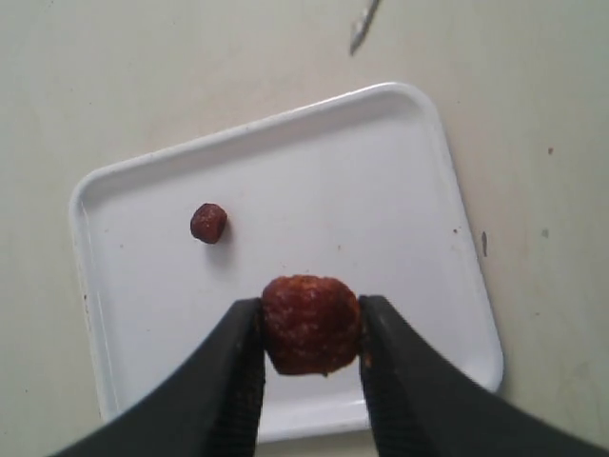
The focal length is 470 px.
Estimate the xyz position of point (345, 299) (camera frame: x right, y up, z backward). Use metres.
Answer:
(0.011, -0.023, -0.115)

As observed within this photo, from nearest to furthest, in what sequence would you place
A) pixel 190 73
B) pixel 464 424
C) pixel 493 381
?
pixel 464 424 < pixel 493 381 < pixel 190 73

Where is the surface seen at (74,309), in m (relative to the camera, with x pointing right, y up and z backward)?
(-0.165, -0.074, -0.343)

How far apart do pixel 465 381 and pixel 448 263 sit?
20.6cm

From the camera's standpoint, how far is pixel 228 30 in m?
0.323

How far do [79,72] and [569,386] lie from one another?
0.381 m

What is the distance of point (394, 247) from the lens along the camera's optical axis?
0.932 feet

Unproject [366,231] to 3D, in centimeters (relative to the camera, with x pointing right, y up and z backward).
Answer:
(4.0, -1.5, -28.9)

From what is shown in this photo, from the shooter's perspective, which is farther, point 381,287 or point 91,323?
point 91,323

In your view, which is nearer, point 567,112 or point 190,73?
point 567,112

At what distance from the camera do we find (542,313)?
262 mm

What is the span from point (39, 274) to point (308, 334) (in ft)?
1.035

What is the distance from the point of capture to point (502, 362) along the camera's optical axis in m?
0.262

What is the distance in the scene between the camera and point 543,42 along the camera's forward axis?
0.884 feet

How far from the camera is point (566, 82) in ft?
0.870

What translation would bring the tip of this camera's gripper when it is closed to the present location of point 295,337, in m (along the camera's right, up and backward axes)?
(-0.003, 0.002, 0.012)

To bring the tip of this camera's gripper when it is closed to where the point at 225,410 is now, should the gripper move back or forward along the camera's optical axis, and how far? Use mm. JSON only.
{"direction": "back", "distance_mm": 44}

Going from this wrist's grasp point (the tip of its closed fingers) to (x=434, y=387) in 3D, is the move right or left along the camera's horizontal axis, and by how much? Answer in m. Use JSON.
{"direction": "right", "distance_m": 0.019}

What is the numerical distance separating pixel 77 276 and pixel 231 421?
0.997 feet

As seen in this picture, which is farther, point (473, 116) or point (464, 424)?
point (473, 116)

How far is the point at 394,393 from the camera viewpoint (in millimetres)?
82

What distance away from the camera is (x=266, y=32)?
31.5cm

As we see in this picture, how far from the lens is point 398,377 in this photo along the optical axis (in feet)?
0.260

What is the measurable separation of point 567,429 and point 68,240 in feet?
1.122

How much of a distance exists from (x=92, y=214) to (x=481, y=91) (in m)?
0.275

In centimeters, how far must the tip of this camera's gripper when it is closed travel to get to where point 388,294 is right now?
17.3

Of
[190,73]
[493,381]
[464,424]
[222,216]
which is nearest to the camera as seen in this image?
[464,424]
